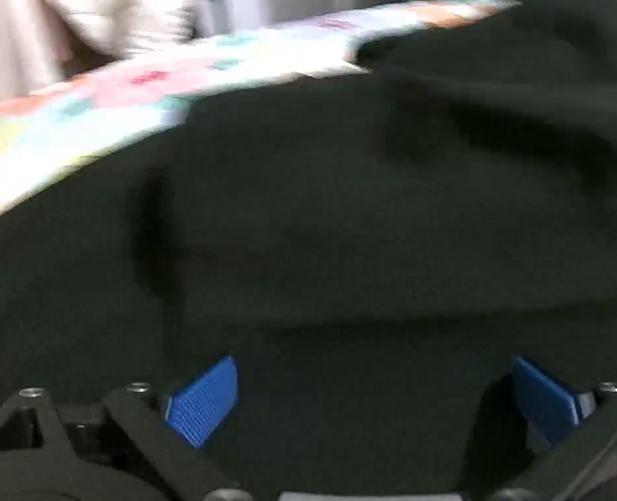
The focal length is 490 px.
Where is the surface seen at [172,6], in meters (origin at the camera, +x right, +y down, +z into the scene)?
(-0.222, -0.379, 0.686)

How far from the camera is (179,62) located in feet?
1.62

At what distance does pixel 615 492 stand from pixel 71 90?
57.1 centimetres

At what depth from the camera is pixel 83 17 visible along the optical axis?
71.2 centimetres

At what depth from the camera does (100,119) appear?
0.38 m

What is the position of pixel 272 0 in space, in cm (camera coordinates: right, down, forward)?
(-10.6, -63.4, 114.4)

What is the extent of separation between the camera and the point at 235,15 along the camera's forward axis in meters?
1.14

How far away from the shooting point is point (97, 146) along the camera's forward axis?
337 millimetres

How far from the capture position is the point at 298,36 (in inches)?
20.78

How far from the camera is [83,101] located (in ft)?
1.43

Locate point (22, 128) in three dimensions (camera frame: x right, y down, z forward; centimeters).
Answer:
(-28.2, -11.8, 41.2)

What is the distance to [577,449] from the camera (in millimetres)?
71

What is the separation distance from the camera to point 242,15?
1.15 m
